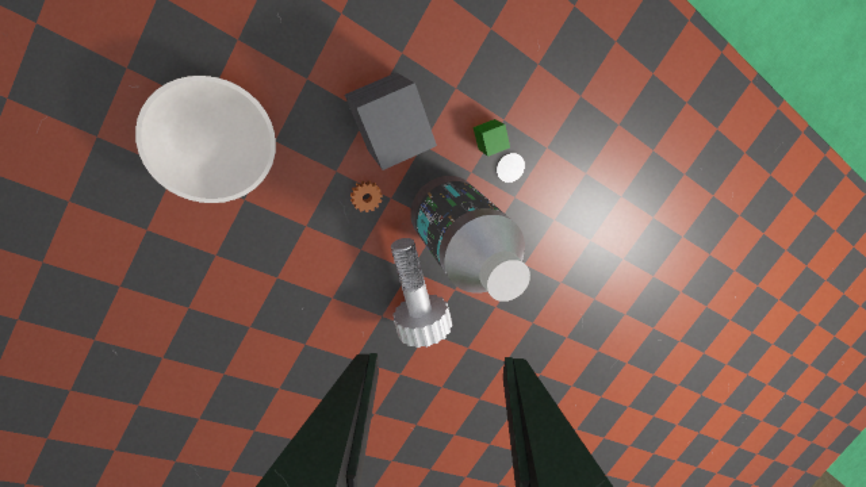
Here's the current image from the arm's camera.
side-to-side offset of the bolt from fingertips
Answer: left: 21 mm
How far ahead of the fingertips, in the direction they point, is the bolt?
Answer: roughly 274 mm
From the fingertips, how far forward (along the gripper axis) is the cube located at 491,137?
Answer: roughly 318 mm
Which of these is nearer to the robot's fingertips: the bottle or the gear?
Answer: the bottle
